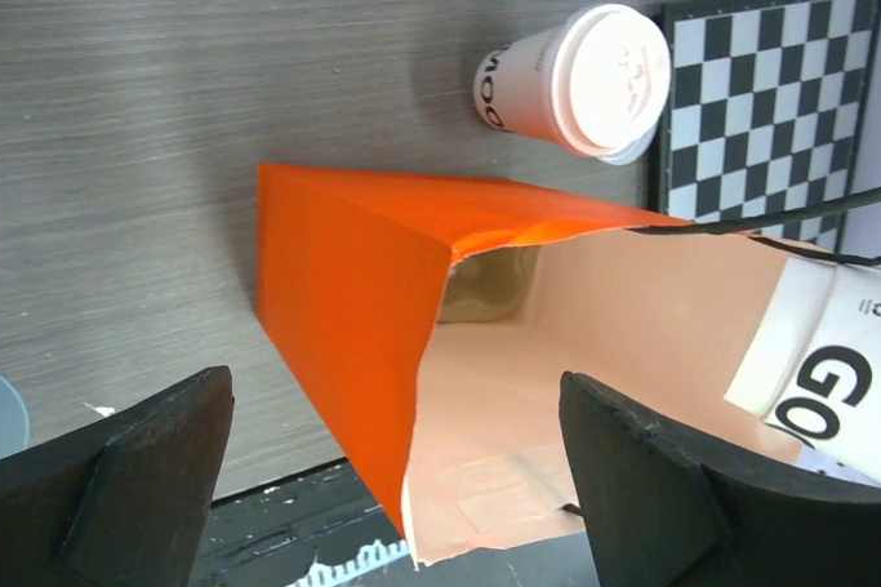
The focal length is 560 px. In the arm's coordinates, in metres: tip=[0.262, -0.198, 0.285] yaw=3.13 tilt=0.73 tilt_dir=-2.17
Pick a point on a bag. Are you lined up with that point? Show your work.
Bag: at (409, 367)
Spot straight below the gripper: (223, 239)
Error right in the image ≈ 0.016 m
Error up in the image ≈ -0.007 m
Image right, in the arm's axes = (cos(yaw), sin(yaw)) = (cos(3.13), sin(3.13)) = (-1.000, 0.012)
Image up, in the arm's axes = (-sin(yaw), cos(yaw)) = (-0.012, -1.000)
Move = error right × image right + error up × image up = 0.016 × (-1.000, 0.012) + (-0.007) × (-0.012, -1.000) = (-0.016, 0.007) m
New position = tip + move = (0.262, -0.198) + (-0.016, 0.007) = (0.246, -0.191) m
Length of the move = √((-0.016)² + 0.007²) = 0.017 m
Lined up (within 0.02 m)? 0.017 < 0.02, so yes
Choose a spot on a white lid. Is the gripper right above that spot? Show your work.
White lid: at (610, 71)
Spot straight below the gripper: (223, 239)
Error right in the image ≈ 0.216 m
Error up in the image ≈ 0.107 m
Image right, in the arm's axes = (cos(yaw), sin(yaw)) = (cos(3.13), sin(3.13)) = (-1.000, 0.012)
Image up, in the arm's axes = (-sin(yaw), cos(yaw)) = (-0.012, -1.000)
Move = error right × image right + error up × image up = 0.216 × (-1.000, 0.012) + 0.107 × (-0.012, -1.000) = (-0.217, -0.104) m
New position = tip + move = (0.262, -0.198) + (-0.217, -0.104) = (0.045, -0.302) m
Length of the move = √((-0.217)² + (-0.104)²) = 0.241 m
Lined up (within 0.02 m)? 0.241 ≥ 0.02, so no
